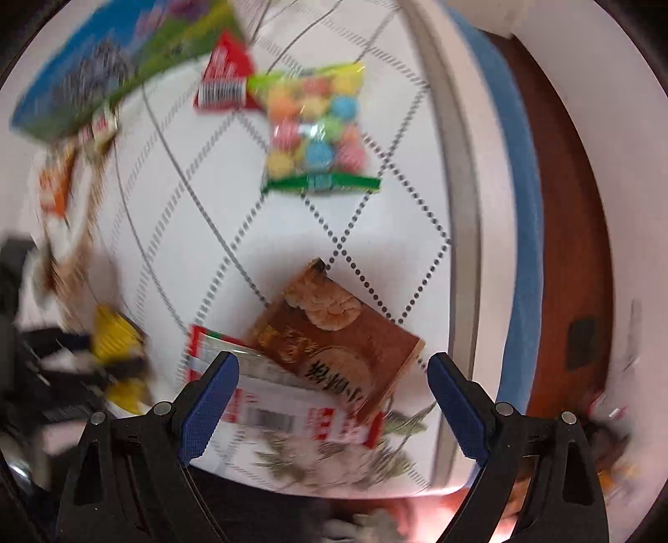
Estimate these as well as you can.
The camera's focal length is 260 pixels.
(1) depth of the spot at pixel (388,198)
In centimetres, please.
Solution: 14.0 centimeters
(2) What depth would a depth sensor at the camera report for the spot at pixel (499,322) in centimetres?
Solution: 14.4 centimeters
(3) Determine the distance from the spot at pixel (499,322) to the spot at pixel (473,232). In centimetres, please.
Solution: 6.3 centimeters
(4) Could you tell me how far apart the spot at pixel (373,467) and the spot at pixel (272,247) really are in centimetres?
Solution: 17.7 centimeters
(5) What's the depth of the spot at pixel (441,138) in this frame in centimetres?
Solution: 13.3 centimeters
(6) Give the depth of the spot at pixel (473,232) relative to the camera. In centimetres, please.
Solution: 13.8 centimeters
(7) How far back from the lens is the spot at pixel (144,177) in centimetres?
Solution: 14.3 centimeters
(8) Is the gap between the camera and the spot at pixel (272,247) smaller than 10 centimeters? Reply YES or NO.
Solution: NO
